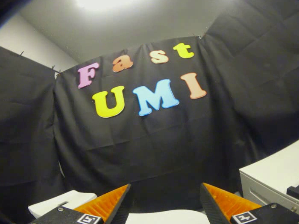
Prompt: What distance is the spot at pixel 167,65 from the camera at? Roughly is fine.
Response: About 1301 mm from the camera.

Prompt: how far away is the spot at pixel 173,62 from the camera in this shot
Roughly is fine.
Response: Maybe 1306 mm.

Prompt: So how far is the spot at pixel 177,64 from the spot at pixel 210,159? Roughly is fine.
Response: It comes to 1067 mm.

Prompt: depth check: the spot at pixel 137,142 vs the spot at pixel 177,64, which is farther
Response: The spot at pixel 177,64 is more distant.

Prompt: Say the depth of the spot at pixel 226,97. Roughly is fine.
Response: Depth: 1062 mm.

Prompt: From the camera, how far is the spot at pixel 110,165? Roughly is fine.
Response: That's 1077 mm.

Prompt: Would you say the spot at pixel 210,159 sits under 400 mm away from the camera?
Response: No

